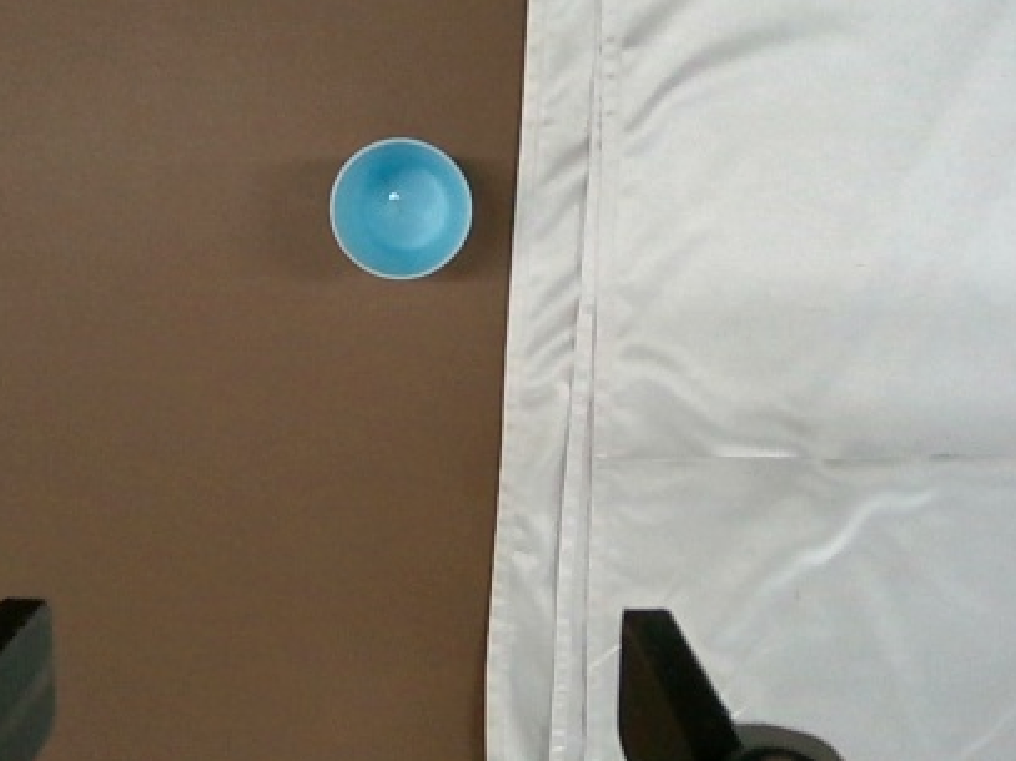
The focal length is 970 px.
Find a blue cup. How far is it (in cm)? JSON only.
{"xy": [400, 195], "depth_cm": 59.7}
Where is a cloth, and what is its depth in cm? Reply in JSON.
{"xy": [849, 378], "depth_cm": 59.8}
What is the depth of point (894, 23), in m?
0.578
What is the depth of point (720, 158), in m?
0.591
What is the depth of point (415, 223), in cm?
59.8
